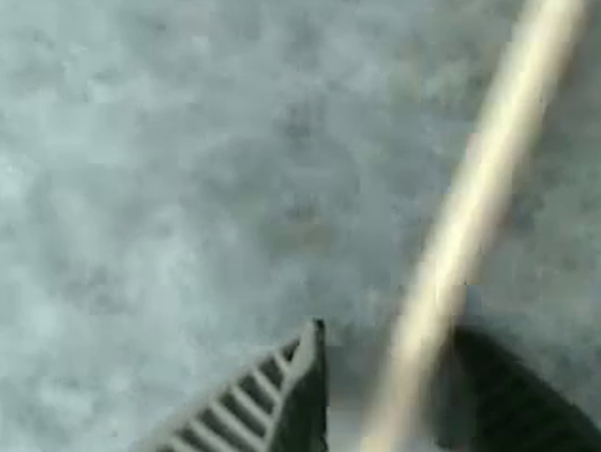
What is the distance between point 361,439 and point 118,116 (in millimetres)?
60

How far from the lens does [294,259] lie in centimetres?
12.8

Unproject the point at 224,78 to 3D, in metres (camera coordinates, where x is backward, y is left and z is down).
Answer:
(-0.125, 0.011, -0.021)

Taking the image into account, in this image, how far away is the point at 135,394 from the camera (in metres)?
0.136

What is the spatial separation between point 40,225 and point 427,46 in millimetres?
63

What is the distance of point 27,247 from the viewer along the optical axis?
13.5 cm

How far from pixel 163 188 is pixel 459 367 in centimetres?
5.0

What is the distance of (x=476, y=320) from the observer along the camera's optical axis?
4.80 inches

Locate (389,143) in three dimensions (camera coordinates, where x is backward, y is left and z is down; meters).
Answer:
(-0.122, -0.013, -0.012)

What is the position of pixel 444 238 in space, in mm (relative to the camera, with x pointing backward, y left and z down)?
(-119, -20, 2)

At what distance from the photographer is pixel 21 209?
134mm

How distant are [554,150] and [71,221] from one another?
72 millimetres

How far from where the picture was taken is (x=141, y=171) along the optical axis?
130mm

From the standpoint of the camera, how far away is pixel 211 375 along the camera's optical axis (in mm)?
133

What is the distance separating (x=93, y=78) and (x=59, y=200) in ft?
0.062

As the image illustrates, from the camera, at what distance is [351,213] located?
4.94 inches

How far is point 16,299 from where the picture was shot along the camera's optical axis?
13.7 centimetres

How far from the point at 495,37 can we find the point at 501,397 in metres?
0.049
